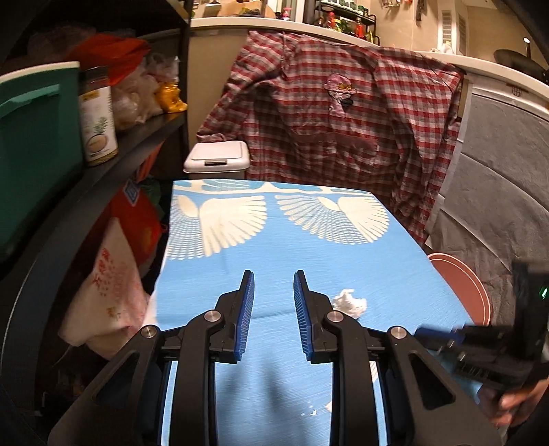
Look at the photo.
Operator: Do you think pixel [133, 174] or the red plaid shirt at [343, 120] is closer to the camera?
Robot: pixel [133, 174]
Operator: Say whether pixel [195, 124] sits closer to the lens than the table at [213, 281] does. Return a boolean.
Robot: false
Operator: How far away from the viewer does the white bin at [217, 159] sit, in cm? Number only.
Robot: 56.7
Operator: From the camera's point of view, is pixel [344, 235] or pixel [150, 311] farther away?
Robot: pixel [344, 235]
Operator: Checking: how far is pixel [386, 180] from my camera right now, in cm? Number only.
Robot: 67.4
